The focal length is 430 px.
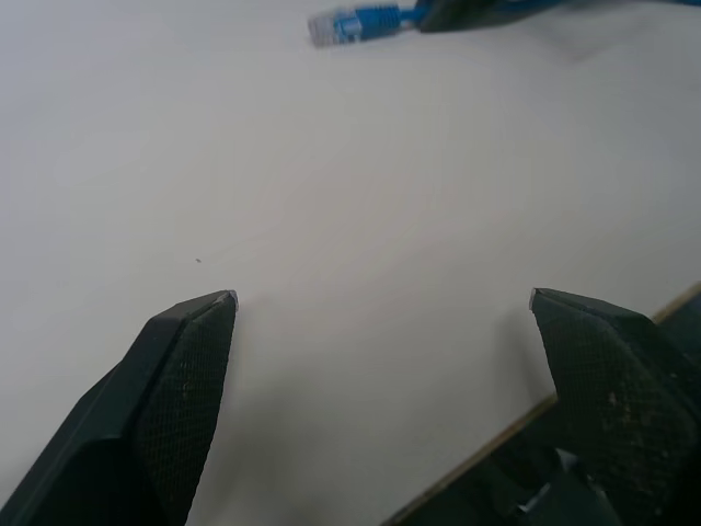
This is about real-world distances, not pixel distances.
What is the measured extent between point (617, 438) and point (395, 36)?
0.179m

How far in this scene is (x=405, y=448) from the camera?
0.095 metres

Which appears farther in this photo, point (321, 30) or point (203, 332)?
point (321, 30)

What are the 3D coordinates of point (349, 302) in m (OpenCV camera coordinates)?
(0.000, 0.010, 0.112)

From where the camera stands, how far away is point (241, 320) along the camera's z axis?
0.352ft

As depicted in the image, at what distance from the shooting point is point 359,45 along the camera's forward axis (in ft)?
0.606

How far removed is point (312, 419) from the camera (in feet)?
0.311

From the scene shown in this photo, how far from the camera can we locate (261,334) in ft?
0.345

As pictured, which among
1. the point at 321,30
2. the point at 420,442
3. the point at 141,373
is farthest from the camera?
the point at 321,30

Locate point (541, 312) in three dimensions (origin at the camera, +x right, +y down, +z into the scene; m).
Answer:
(0.042, 0.011, 0.094)

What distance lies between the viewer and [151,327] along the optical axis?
7.3cm

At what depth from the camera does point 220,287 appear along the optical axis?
11.2 cm

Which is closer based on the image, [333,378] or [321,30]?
[333,378]

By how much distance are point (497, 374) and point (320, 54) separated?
145mm

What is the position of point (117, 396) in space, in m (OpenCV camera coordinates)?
(-0.033, 0.019, 0.061)

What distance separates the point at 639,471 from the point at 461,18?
201 mm

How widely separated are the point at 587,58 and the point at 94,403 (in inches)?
8.67

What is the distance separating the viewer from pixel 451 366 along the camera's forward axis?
0.105 meters

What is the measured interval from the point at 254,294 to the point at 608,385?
0.080 meters

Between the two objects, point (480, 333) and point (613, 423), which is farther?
point (480, 333)

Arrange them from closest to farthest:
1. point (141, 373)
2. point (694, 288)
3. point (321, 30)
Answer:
point (141, 373)
point (694, 288)
point (321, 30)

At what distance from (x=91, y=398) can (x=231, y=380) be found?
1.50 inches

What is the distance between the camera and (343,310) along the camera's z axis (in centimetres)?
11.1
